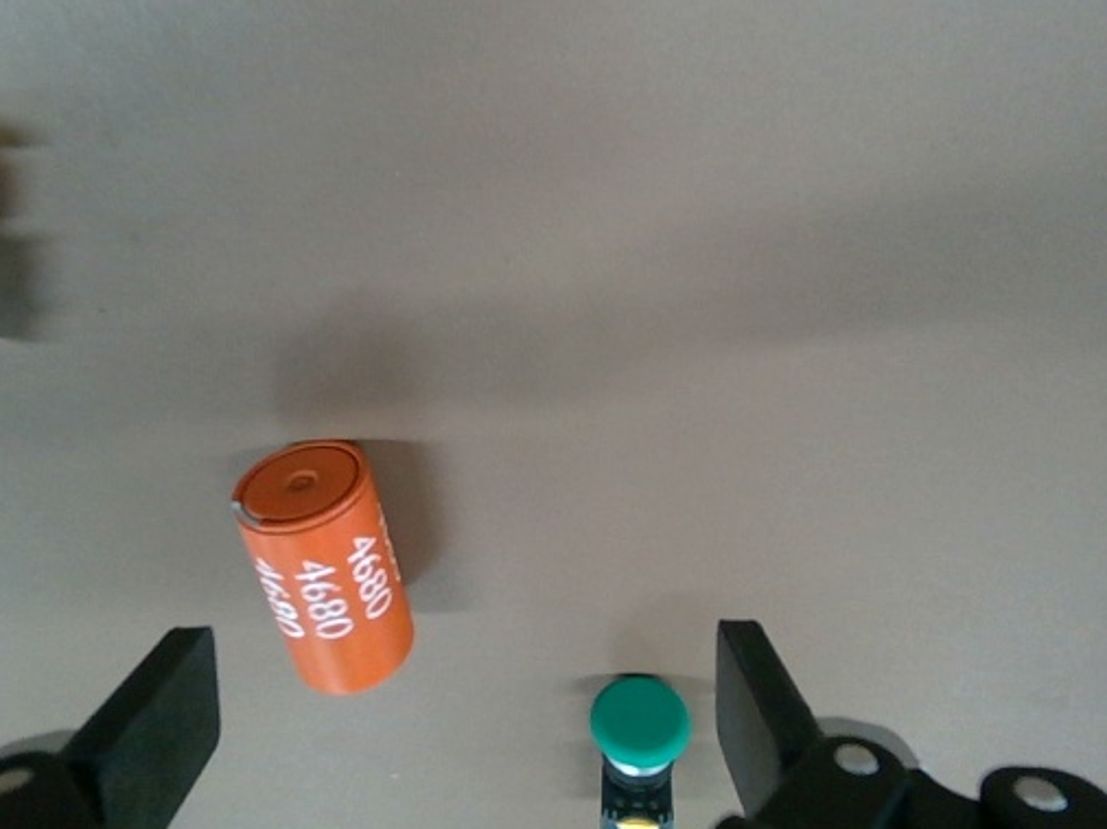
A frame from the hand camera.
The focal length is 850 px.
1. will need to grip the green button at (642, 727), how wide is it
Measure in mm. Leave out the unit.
38
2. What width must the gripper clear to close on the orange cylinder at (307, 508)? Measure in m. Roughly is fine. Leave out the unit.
0.04
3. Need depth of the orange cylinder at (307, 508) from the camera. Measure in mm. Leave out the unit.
270
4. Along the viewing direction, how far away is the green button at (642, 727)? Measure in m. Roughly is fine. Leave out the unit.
0.32
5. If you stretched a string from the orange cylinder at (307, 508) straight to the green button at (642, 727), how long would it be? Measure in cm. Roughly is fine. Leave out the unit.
16
